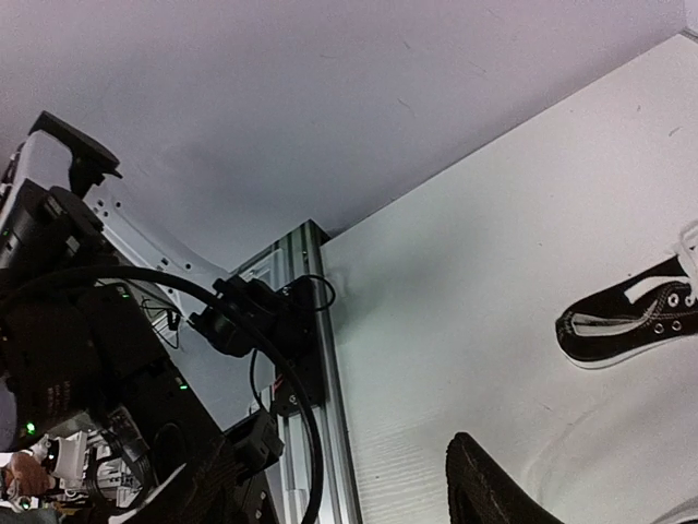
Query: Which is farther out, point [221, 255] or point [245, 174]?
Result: Point [221, 255]
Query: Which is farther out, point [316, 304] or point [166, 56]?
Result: Point [316, 304]
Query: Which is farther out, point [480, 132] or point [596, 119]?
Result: Point [480, 132]
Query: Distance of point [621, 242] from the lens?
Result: 30.9 centimeters
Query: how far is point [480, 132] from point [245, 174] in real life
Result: 34.4 centimeters
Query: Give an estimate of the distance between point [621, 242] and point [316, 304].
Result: 38.3 centimeters
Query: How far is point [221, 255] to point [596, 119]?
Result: 62.1 centimeters
